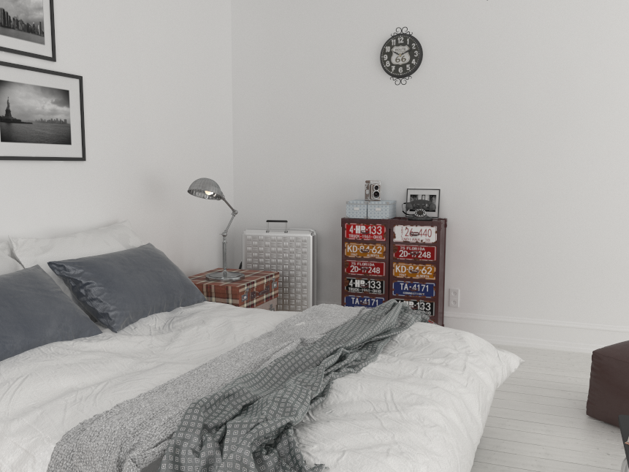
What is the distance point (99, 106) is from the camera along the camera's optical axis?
12.8 feet

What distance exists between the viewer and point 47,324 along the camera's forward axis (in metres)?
2.64

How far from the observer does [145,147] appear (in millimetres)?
4357

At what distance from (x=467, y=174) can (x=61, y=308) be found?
10.4 ft

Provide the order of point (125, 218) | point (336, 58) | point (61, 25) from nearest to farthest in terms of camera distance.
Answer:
1. point (61, 25)
2. point (125, 218)
3. point (336, 58)

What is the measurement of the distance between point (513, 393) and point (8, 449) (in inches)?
111

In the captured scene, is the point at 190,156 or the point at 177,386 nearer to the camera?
the point at 177,386

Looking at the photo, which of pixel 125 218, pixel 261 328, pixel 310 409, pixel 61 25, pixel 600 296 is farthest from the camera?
pixel 600 296

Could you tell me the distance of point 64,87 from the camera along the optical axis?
3612 mm

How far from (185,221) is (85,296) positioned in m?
1.82

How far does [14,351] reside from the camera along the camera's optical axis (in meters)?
2.47

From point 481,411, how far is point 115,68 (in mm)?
2970

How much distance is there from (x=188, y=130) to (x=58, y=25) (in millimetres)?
1421

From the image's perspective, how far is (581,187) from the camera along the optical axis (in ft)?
15.1

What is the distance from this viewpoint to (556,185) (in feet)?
15.3

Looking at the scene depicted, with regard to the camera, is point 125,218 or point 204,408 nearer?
point 204,408

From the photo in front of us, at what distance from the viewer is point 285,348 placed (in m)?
2.64

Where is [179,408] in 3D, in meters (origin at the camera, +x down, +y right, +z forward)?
(0.53, -0.42, 1.98)

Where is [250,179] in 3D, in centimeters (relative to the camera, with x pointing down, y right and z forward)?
(-48, -54, 549)

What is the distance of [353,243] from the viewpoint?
16.2 ft

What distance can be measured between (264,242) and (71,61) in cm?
207

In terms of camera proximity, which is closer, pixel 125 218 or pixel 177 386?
pixel 177 386

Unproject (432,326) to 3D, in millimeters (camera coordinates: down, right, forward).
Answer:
(451, 587, 3245)
